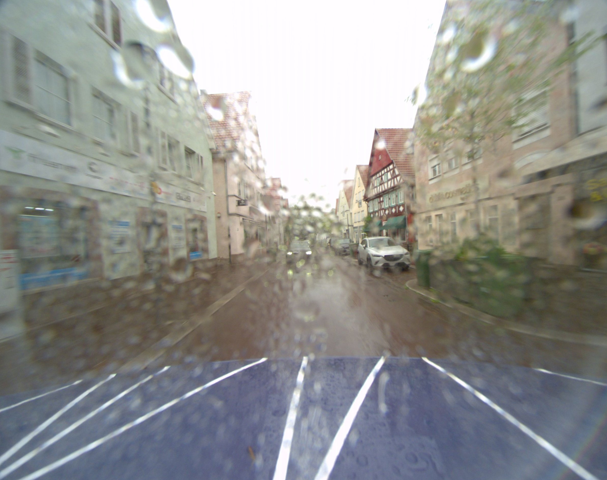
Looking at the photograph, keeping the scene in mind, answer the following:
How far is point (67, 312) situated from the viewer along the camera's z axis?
16.4ft

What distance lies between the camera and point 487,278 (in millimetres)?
4002

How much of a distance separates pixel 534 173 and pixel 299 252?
38.2ft

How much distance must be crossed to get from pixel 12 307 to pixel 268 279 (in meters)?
6.91

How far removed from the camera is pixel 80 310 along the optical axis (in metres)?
5.25

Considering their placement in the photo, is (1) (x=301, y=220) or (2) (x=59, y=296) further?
(1) (x=301, y=220)

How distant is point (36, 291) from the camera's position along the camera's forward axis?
4650 millimetres

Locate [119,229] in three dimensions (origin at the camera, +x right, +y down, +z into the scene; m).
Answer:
(-5.02, -0.27, 6.39)

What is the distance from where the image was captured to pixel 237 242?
605 inches

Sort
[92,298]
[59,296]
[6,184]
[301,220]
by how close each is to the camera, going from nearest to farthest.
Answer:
[6,184], [59,296], [92,298], [301,220]

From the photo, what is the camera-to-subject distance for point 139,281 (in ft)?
22.8

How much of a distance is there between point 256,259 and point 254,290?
11182 mm

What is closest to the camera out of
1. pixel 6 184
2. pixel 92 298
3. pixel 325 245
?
pixel 6 184

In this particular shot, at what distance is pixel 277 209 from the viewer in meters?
32.7

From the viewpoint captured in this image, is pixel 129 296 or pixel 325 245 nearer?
pixel 129 296

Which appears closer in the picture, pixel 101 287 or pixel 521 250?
pixel 101 287

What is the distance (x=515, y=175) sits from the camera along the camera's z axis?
853cm

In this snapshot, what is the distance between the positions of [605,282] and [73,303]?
42.5 ft

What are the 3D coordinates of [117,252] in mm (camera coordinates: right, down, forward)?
(-4980, 345, 6261)

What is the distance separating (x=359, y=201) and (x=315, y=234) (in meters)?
41.8

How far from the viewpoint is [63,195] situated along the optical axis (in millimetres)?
5080

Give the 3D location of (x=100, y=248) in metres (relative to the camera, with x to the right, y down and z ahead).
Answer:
(-5.07, 0.22, 5.85)

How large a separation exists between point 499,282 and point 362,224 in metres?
30.0
